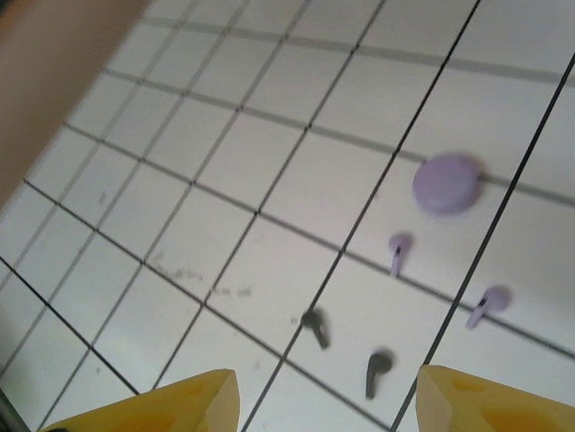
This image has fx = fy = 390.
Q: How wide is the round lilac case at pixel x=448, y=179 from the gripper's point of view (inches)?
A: Approximately 1.9 in.
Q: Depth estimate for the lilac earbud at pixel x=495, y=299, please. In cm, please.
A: 27.0 cm.
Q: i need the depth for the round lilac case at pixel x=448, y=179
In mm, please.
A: Its depth is about 297 mm.
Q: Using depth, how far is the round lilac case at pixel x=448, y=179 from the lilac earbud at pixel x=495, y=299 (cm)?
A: It comes to 9.4 cm.
